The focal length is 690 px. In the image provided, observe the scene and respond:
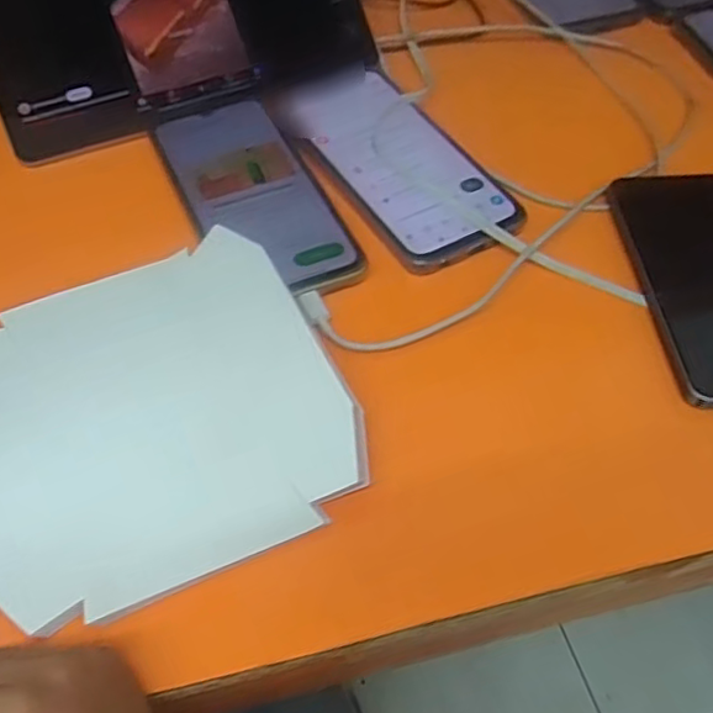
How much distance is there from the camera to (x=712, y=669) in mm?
1023

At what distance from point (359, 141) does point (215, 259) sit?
13.4 cm

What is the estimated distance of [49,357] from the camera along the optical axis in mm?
355

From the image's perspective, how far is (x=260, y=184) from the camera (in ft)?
1.41

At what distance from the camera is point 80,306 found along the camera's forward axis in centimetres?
37.0

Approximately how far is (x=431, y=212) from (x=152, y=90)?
204 mm

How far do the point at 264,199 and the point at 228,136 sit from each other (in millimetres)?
63

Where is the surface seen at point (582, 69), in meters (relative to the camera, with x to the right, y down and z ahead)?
(0.149, -0.187, 0.514)

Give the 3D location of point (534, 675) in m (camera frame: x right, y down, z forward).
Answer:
(0.264, 0.489, 1.019)

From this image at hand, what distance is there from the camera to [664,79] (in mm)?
515

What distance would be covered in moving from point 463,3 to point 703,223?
0.797 ft

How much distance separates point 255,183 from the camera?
0.43 meters

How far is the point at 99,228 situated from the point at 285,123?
0.454ft

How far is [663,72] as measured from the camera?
0.52 metres

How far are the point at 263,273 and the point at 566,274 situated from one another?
172 millimetres

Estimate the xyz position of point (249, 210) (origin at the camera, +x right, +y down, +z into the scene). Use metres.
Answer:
(-0.065, -0.080, 0.412)

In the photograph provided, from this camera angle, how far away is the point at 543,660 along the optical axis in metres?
1.03

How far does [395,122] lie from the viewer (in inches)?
18.17

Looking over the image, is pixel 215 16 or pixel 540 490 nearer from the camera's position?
pixel 540 490
